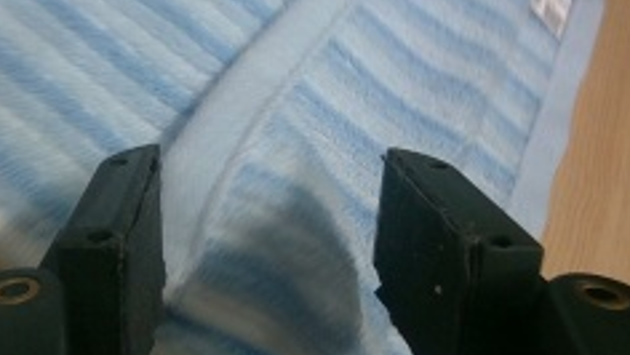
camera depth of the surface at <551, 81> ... 0.220 meters
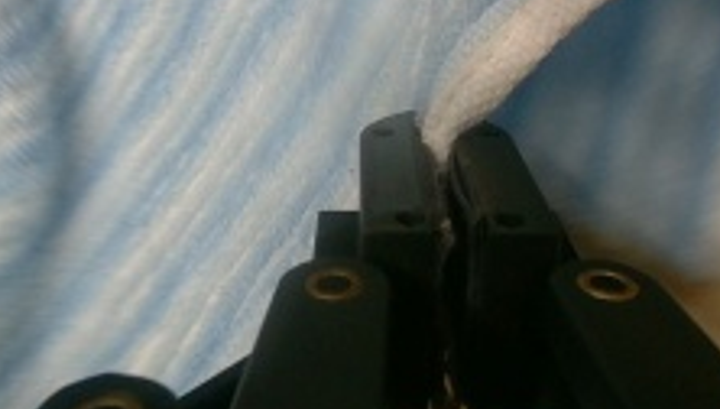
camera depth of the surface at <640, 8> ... 0.129 meters
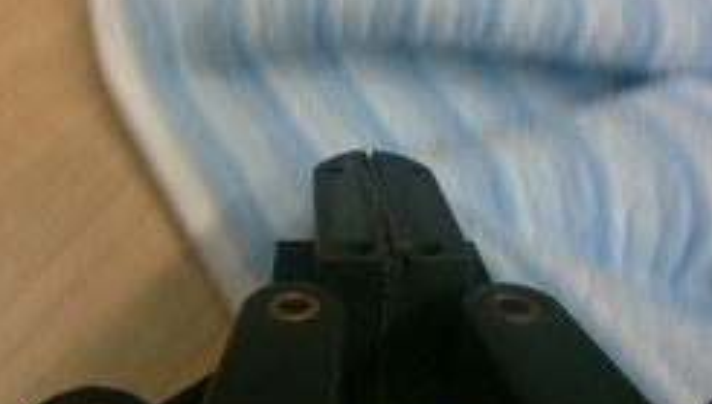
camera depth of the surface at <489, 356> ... 0.068 meters
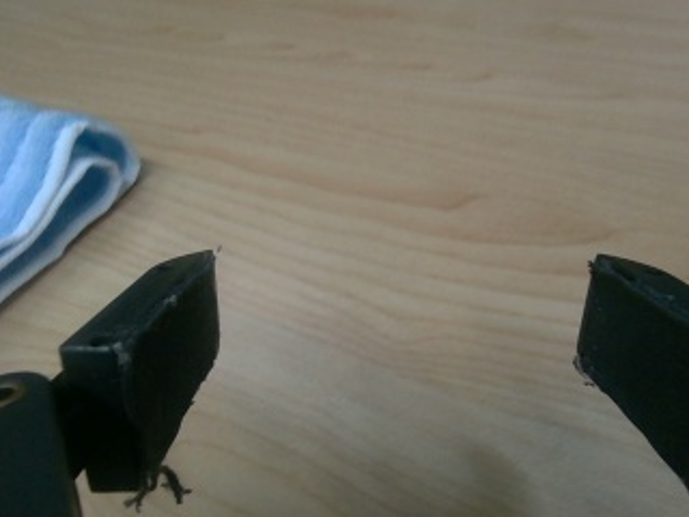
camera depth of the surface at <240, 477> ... 0.122 meters
